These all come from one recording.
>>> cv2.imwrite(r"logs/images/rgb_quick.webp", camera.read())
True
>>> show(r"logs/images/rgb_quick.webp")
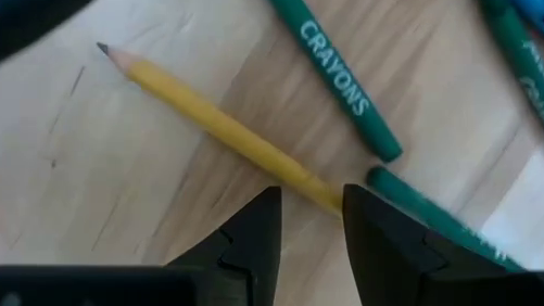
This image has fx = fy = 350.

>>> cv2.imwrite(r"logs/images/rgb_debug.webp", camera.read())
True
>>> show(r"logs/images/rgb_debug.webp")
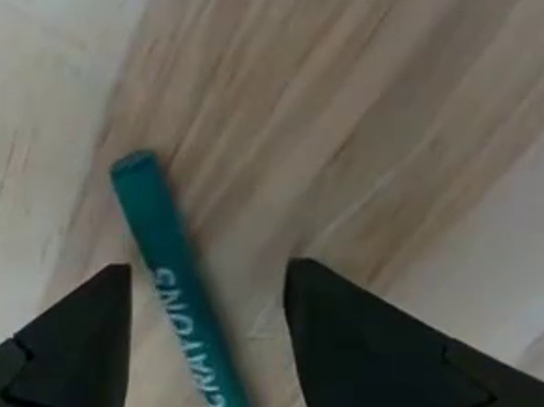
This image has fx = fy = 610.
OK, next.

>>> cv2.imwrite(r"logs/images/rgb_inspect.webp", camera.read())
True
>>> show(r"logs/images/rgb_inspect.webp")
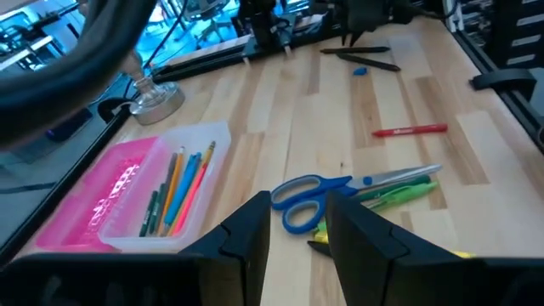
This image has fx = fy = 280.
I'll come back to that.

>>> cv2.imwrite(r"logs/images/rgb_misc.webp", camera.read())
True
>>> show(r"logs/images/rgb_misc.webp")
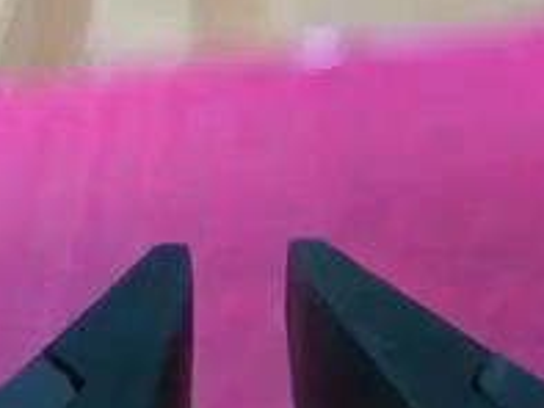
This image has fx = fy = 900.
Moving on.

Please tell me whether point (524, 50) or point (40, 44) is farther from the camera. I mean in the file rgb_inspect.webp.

point (40, 44)

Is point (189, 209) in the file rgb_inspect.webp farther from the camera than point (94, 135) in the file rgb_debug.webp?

yes

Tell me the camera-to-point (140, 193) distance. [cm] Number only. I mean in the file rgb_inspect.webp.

41.0

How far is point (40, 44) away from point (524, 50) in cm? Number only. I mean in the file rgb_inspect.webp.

381.7

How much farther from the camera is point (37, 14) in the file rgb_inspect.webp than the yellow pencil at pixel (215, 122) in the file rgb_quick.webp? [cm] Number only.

277.5

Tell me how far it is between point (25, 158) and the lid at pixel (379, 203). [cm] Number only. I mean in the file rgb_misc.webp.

12.2

